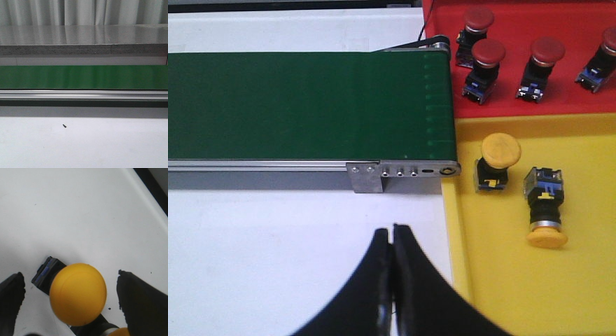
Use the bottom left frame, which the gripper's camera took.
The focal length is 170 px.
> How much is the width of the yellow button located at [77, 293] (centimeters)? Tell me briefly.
I'd say 4 cm.
